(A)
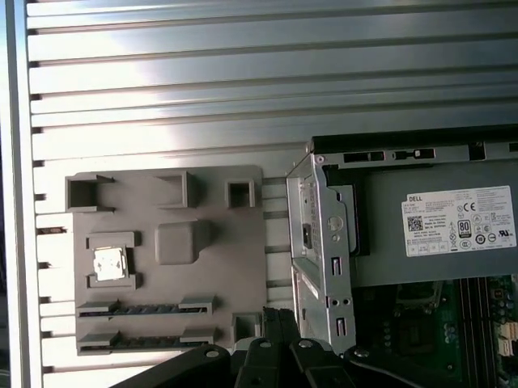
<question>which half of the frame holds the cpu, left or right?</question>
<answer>left</answer>
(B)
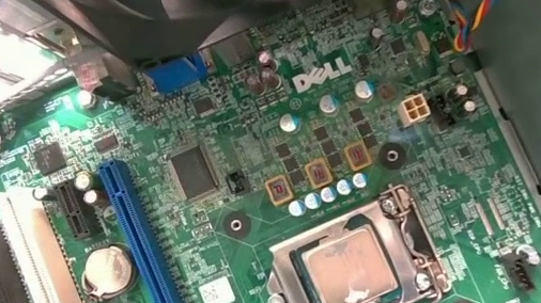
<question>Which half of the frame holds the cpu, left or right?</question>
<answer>right</answer>
